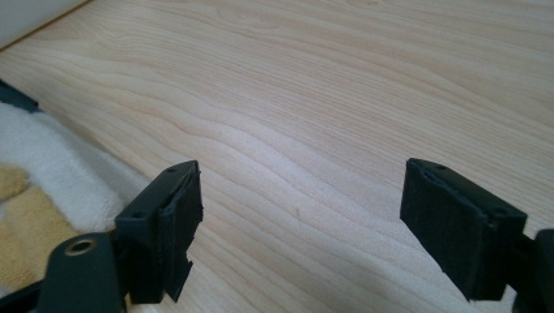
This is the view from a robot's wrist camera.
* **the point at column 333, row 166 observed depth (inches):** 6.3
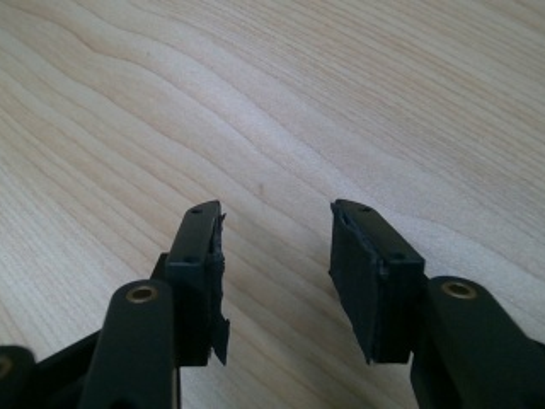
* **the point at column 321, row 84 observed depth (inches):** 5.5
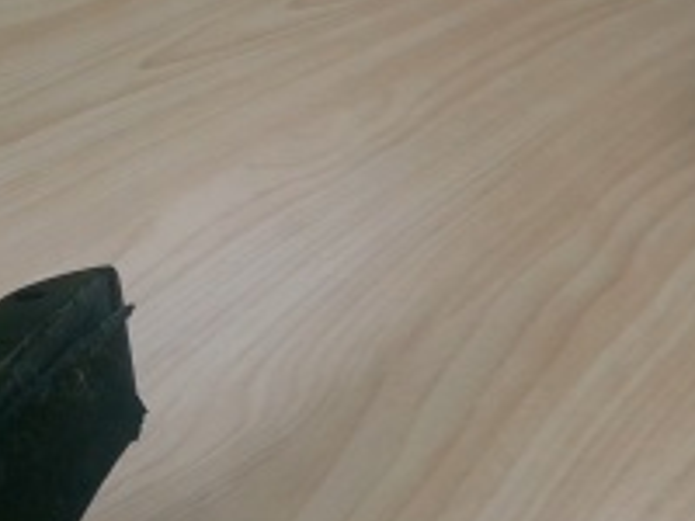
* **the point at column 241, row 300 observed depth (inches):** 10.7
